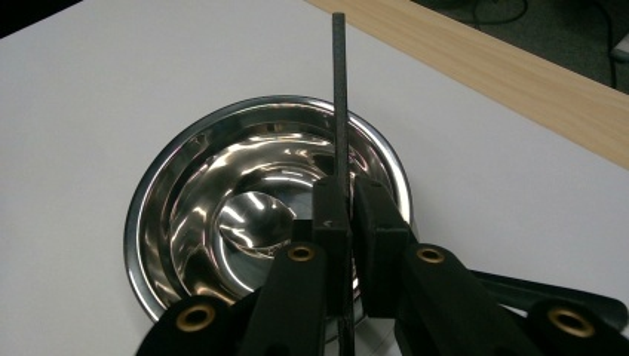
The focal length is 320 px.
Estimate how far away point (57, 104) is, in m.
0.280
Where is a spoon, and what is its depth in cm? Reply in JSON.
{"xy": [255, 218], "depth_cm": 19.4}
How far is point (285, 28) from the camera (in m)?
0.310
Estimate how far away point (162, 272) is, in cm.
15.1
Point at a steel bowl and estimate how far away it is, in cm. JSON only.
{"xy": [255, 147], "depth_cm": 20.0}
